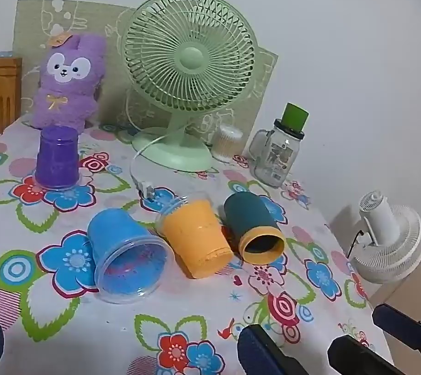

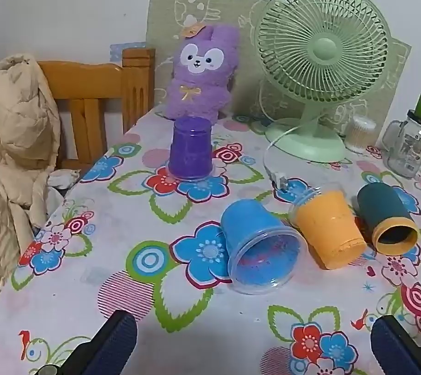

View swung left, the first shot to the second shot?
yes
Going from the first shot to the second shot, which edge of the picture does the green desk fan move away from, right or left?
left
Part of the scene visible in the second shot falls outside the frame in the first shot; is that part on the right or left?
left
